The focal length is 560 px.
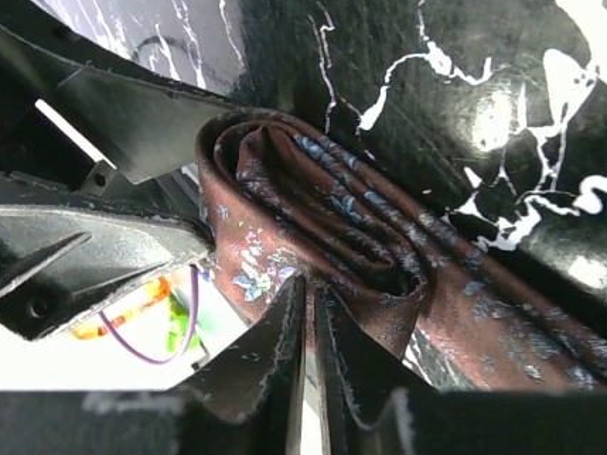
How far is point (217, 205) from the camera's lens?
0.156 m

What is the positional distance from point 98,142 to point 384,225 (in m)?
0.133

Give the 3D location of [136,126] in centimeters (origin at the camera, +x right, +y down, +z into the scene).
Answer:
(-6.3, -3.8, 20.8)

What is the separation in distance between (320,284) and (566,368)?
58mm

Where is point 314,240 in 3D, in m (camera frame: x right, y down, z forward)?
(0.003, 0.003, 0.143)

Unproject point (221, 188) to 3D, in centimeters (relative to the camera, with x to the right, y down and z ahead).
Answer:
(-2.3, -1.1, 15.4)

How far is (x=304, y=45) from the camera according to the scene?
145 millimetres

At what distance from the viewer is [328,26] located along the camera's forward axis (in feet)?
0.431

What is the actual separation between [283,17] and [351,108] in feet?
0.102

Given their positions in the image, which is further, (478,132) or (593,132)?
(478,132)

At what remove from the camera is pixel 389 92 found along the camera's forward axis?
124mm

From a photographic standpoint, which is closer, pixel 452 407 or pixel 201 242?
pixel 452 407

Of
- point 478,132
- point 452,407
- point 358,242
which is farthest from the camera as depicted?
point 358,242

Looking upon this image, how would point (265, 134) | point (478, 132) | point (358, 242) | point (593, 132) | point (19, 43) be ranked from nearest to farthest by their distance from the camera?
point (593, 132) → point (478, 132) → point (358, 242) → point (265, 134) → point (19, 43)

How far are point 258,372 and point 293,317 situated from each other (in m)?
0.030

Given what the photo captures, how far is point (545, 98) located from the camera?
0.089 metres

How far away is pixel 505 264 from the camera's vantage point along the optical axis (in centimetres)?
12.1

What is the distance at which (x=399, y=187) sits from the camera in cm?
14.2

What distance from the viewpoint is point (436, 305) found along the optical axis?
136mm

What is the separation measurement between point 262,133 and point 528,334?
0.311 feet

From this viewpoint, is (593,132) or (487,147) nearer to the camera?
(593,132)

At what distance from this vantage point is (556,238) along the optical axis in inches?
4.06

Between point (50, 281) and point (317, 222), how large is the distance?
10.2 cm
